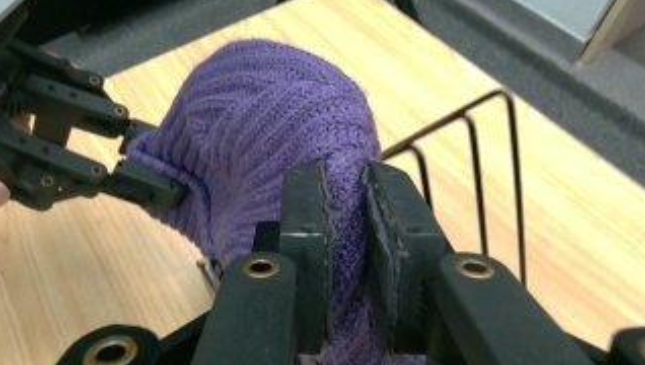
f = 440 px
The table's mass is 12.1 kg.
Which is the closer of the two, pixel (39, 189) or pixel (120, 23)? pixel (39, 189)
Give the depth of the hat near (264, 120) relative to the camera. 12.8 centimetres
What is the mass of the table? The mass of the table is 12.1 kg.
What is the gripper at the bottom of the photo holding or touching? Purple knitted fabric.
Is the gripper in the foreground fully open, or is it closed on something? Closed on something.
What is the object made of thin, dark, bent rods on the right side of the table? It appears to be a wire rack or stand.
